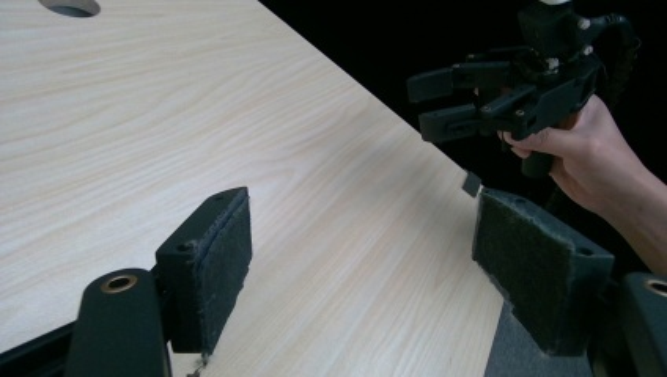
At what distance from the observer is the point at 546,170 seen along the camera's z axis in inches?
12.51

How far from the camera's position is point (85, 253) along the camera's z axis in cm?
20.7

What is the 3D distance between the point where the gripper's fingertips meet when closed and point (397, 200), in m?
0.252

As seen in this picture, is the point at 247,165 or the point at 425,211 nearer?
the point at 247,165

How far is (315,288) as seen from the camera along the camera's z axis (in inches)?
10.09

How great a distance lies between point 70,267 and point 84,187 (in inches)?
2.32

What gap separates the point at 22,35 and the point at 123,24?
0.284ft

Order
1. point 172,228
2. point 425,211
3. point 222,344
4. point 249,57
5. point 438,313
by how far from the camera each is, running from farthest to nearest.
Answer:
point 249,57
point 425,211
point 438,313
point 172,228
point 222,344

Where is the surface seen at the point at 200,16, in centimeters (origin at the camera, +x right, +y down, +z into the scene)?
(-16.4, -21.3, 41.8)

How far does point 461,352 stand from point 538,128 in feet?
0.610

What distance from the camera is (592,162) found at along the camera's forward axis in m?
0.264

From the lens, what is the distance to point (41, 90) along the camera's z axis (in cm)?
26.4

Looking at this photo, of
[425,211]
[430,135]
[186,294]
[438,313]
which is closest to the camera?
[186,294]

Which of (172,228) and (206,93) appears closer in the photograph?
(172,228)

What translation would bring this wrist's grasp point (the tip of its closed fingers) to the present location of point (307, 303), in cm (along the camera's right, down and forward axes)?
(-2.8, 7.6, 13.3)

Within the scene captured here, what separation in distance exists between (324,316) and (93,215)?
17.0 centimetres

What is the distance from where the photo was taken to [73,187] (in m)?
0.228

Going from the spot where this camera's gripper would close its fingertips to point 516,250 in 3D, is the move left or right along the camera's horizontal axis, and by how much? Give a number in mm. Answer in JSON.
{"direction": "right", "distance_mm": 35}

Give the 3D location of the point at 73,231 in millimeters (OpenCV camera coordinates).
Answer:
(-162, 27, 211)

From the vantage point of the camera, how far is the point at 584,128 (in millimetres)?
268

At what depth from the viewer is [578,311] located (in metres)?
0.069

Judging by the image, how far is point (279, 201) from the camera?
29.4 centimetres

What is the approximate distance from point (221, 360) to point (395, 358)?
123 mm

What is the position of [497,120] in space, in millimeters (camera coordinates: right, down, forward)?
(118, -49, 244)

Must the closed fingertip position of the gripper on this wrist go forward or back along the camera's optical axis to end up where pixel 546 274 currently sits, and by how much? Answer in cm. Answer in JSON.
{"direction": "back", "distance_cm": 4.1}
